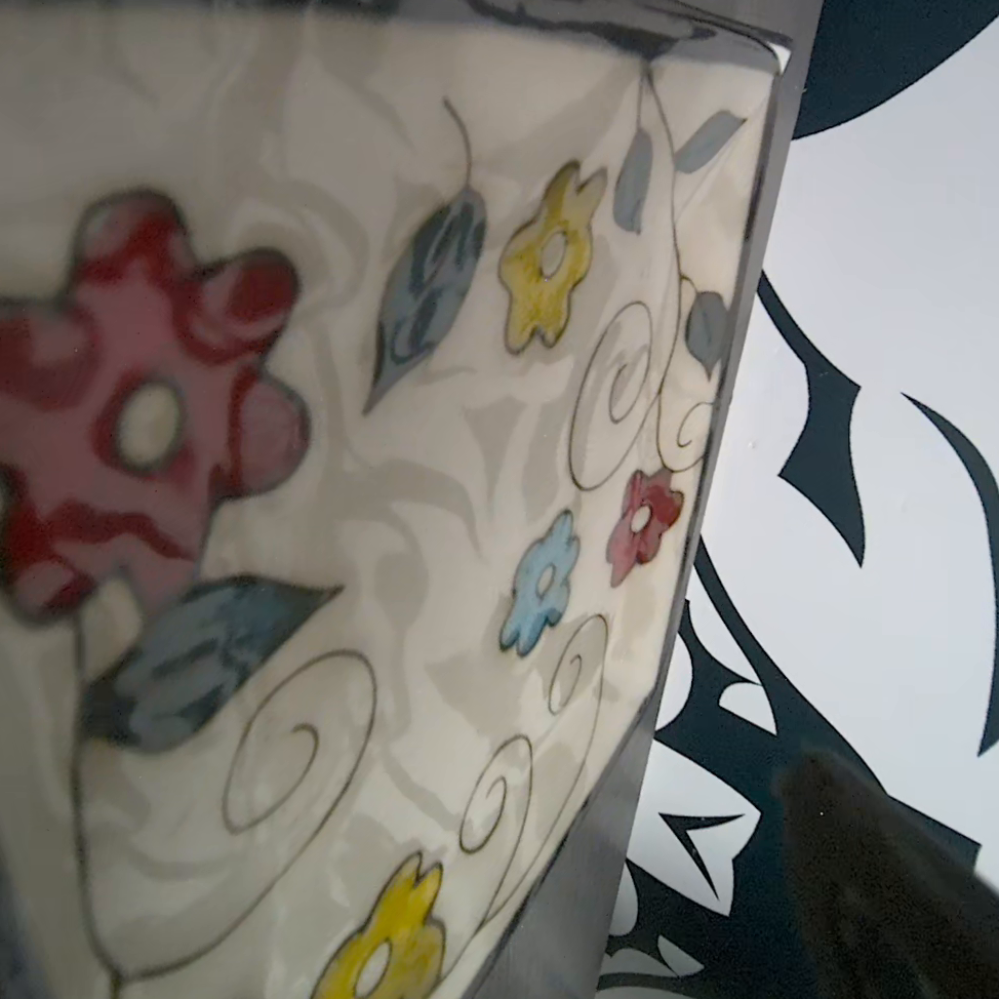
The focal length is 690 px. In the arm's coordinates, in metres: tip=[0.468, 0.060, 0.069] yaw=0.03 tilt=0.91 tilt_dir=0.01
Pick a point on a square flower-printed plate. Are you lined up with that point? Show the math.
Square flower-printed plate: pixel (291, 452)
Where the gripper would land if it went straight down: (306, 698)
Gap right in the image ≈ 0.004 m
Gap up in the image ≈ 0.040 m
Image right, in the arm's axes = (cos(yaw), sin(yaw)) = (cos(0.03), sin(0.03)) = (1.000, 0.030)
Image up, in the arm's axes = (-sin(yaw), cos(yaw)) = (-0.030, 1.000)
Move = gap right · image right + gap up · image up = 0.004 · (1.000, 0.030) + 0.040 · (-0.030, 1.000) = (0.003, 0.040) m
Goal = tip + move = (0.468, 0.060) + (0.003, 0.040) = (0.471, 0.100) m
Length of the move = √(0.003² + 0.040²) = 0.040 m
Lined up (within 0.02 m)? 0.040 ≥ 0.02, so no
